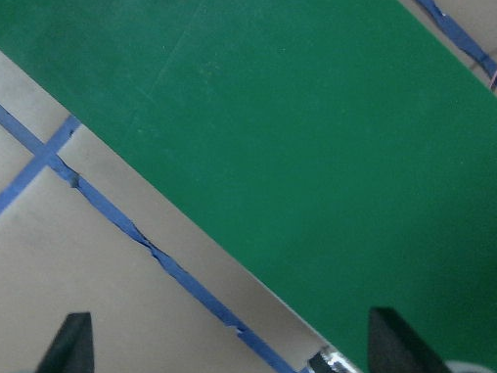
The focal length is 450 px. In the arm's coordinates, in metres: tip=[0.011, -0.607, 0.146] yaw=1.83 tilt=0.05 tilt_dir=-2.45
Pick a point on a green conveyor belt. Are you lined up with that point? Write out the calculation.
Green conveyor belt: at (234, 55)
Spot straight below the gripper: (220, 260)
Gap right in the image ≈ 0.008 m
Gap up in the image ≈ 0.105 m
Image right, in the arm's axes = (cos(yaw), sin(yaw)) = (cos(1.83), sin(1.83)) = (-0.256, 0.967)
Image up, in the arm's axes = (-sin(yaw), cos(yaw)) = (-0.967, -0.256)
Move = gap right * image right + gap up * image up = 0.008 * (-0.256, 0.967) + 0.105 * (-0.967, -0.256) = (-0.104, -0.019) m
New position = tip + move = (0.011, -0.607) + (-0.104, -0.019) = (-0.093, -0.626) m
Length of the move = sqrt((-0.104)^2 + (-0.019)^2) = 0.106 m
Lined up (within 0.02 m)? 0.106 >= 0.02, so no
